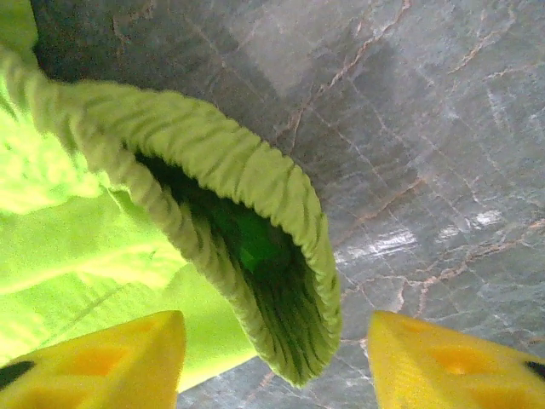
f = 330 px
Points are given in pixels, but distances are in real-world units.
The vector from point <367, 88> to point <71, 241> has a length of 5 in.
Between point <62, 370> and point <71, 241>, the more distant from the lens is point <71, 241>.
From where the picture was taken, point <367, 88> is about 4 in away.
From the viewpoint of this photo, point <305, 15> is 4 in away.
